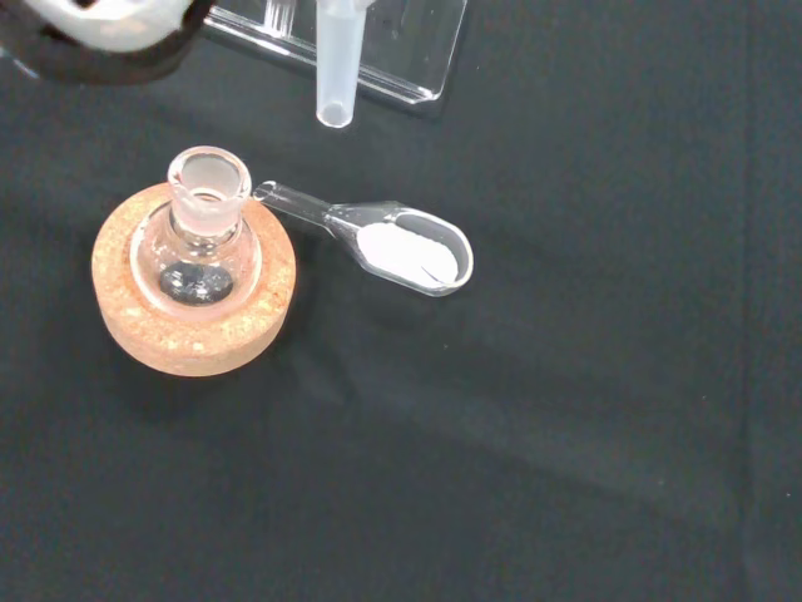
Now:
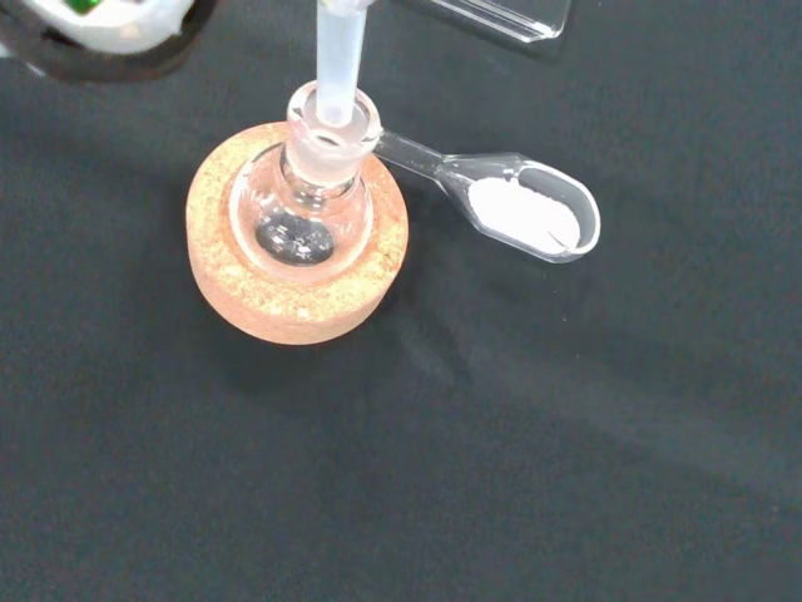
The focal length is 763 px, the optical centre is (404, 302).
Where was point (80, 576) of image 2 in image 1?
out of view
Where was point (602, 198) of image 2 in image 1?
[479, 239]
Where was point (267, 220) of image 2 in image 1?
[163, 266]
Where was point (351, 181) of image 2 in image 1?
[233, 230]
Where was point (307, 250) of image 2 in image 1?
[205, 292]
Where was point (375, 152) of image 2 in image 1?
[268, 204]
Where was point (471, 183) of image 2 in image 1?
[358, 229]
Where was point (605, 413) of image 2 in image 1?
[480, 427]
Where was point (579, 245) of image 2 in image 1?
[456, 279]
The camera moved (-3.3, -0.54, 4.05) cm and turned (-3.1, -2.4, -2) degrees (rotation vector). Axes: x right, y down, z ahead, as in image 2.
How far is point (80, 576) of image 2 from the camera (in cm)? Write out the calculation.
In image 1: out of view, so can't triangulate
Depth by eye ≈ 24.1 cm
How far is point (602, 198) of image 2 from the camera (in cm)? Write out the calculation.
In image 1: (479, 239)
Lens distortion: small
With the camera's turn undone = (479, 239) rotated by (3.1, 2.4, 2) degrees = (515, 200)
Disparity in x = 515 - 602 = -87 px
Pixels from centre = 515 - 404 = 111 px
Depth = (focal length * move right - pixels from centre * move ahead) / disparity = (763 * (-3.3) - 111 * 4.05) / (-87) = (-2517.9 - 449.55) / (-87) = -2967.45 / (-87) = 34.1 cm
